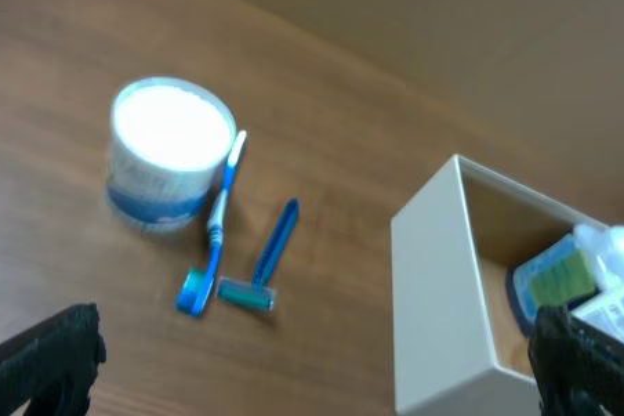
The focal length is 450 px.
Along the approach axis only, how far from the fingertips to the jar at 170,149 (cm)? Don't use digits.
Nineteen centimetres

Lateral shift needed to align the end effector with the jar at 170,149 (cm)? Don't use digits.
Left by nine centimetres

